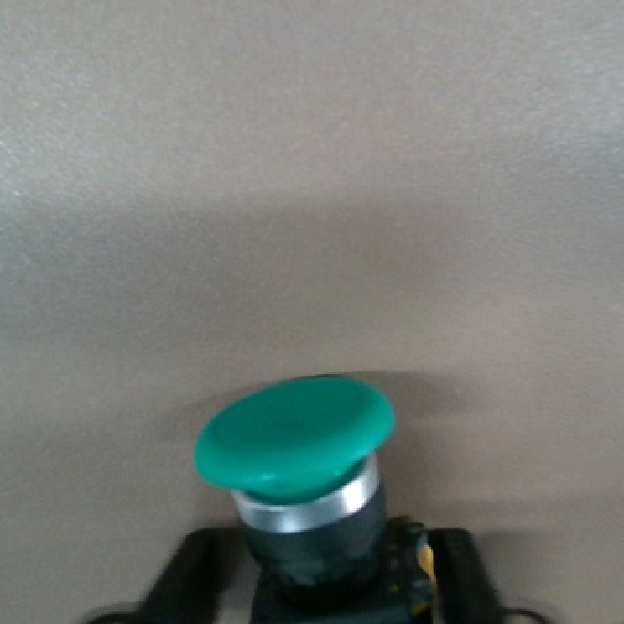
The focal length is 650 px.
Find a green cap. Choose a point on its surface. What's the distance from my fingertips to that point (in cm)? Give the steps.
Where the fingertips would meet: at (328, 565), depth ≈ 16.4 cm
Green cap: at (287, 445), depth ≈ 11.9 cm
Forward = object depth - fingertip depth = 11.9 - 16.4 = -4.5 cm
Right of the fingertips ≈ -0.5 cm
Down from the fingertips ≈ -3.9 cm
Total distance = sqrt(forward^2 + right^2 + down^2) = sqrt((-4.5)^2 + (-0.5)^2 + (-3.9)^2) = 6.0 cm
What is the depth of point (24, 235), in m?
0.136
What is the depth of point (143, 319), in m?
0.140
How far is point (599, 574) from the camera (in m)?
0.150
